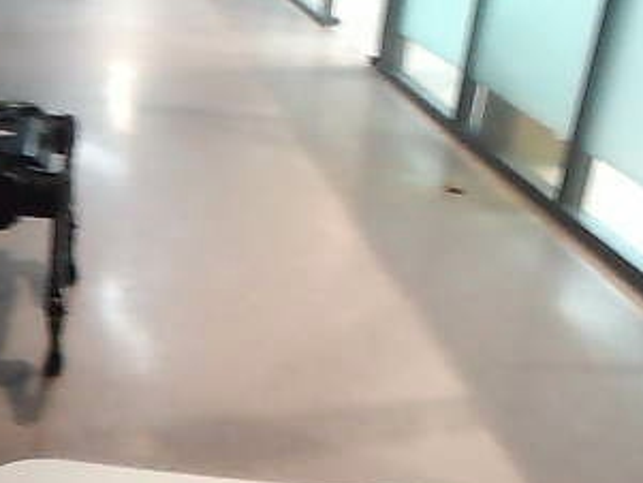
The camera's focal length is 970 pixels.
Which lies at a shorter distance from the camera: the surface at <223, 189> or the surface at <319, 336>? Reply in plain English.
That's the surface at <319, 336>.
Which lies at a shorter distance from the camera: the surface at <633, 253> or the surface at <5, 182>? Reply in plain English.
That's the surface at <5, 182>.
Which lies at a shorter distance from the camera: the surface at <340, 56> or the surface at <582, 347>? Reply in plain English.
That's the surface at <582, 347>.
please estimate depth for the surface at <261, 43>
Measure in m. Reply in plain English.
5.72 metres or so.
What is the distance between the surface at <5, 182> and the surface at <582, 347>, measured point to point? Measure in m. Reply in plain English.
I'd say 1.48 metres.
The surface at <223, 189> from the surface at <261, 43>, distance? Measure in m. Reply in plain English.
The distance is about 2.53 metres.
